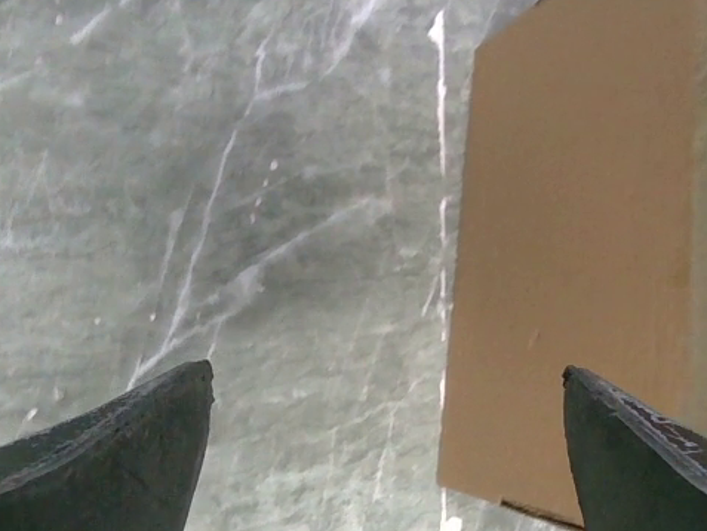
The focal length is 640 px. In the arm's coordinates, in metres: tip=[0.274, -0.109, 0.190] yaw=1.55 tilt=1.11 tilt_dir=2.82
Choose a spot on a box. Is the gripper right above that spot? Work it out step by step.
Box: at (646, 232)
Spot straight below the gripper: (208, 383)
Gap right in the image ≈ 0.128 m
Gap up in the image ≈ 0.059 m
Image right, in the arm's axes = (cos(yaw), sin(yaw)) = (cos(1.55), sin(1.55)) = (0.021, 1.000)
Image up, in the arm's axes = (-sin(yaw), cos(yaw)) = (-1.000, 0.021)
Move = gap right × image right + gap up × image up = 0.128 × (0.021, 1.000) + 0.059 × (-1.000, 0.021) = (-0.056, 0.129) m
Goal = tip + move = (0.274, -0.109) + (-0.056, 0.129) = (0.218, 0.020) m
Distance to move = √((-0.056)² + 0.129²) = 0.141 m
Lined up (within 0.02 m)? 0.141 ≥ 0.02, so no
